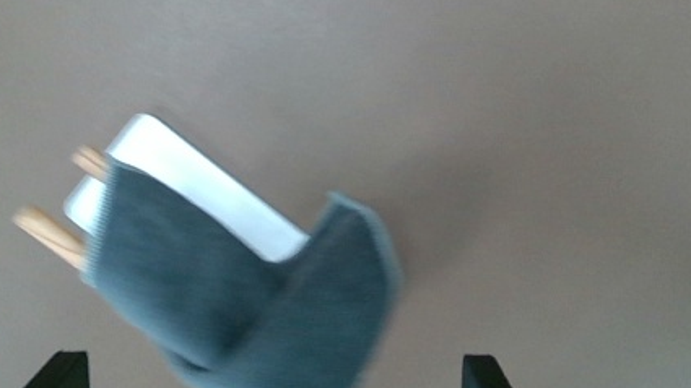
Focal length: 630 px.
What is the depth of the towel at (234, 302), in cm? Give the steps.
True span ≈ 19.2 cm
Edge pixels: (86, 264), (378, 340)
Span in pixels = √((378 - 86)² + (340 - 264)²) = 302 px
Distance = focal length · true span / span in pixels = 630 · 19.2 / 302 = 40.1 cm
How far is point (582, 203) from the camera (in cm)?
50.5
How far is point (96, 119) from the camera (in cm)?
49.0
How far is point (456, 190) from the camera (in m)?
0.50
